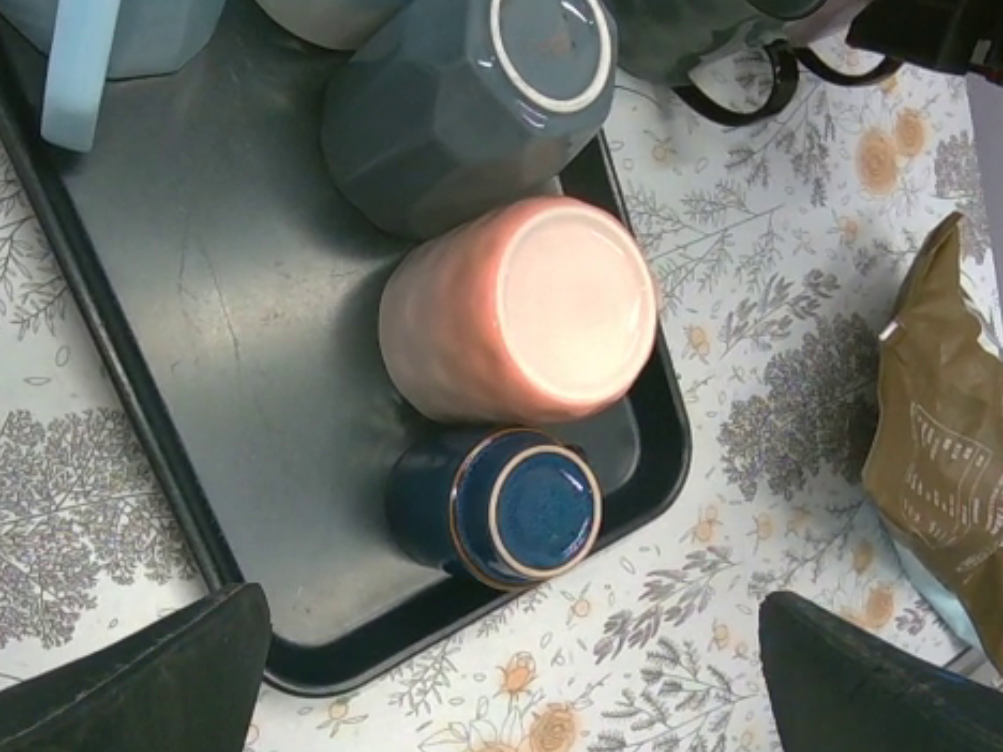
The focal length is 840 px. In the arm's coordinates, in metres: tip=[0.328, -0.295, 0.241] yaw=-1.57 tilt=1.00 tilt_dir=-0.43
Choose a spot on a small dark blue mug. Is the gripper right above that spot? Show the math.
Small dark blue mug: pixel (500, 508)
Where the gripper would land: (222, 548)
Gap right in the image ≈ 0.081 m
Gap up in the image ≈ 0.016 m
Image right, in the arm's axes = (cos(yaw), sin(yaw)) = (cos(-1.57), sin(-1.57)) = (0.001, -1.000)
Image up, in the arm's axes = (-sin(yaw), cos(yaw)) = (1.000, 0.001)
Move = gap right × image right + gap up × image up = 0.081 × (0.001, -1.000) + 0.016 × (1.000, 0.001) = (0.016, -0.081) m
New position = tip + move = (0.328, -0.295) + (0.016, -0.081) = (0.344, -0.376) m
Length of the move = √(0.016² + (-0.081)²) = 0.083 m
Lined up (within 0.02 m)? 0.083 ≥ 0.02, so no
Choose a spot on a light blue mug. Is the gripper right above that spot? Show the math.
Light blue mug: pixel (103, 31)
Where the gripper would land: (222, 548)
Gap right in the image ≈ -0.051 m
Gap up in the image ≈ 0.156 m
Image right, in the arm's axes = (cos(yaw), sin(yaw)) = (cos(-1.57), sin(-1.57)) = (0.001, -1.000)
Image up, in the arm's axes = (-sin(yaw), cos(yaw)) = (1.000, 0.001)
Move = gap right × image right + gap up × image up = -0.051 × (0.001, -1.000) + 0.156 × (1.000, 0.001) = (0.156, 0.051) m
New position = tip + move = (0.328, -0.295) + (0.156, 0.051) = (0.484, -0.244) m
Length of the move = √(0.156² + 0.051²) = 0.164 m
Lined up (within 0.02 m)? 0.164 ≥ 0.02, so no
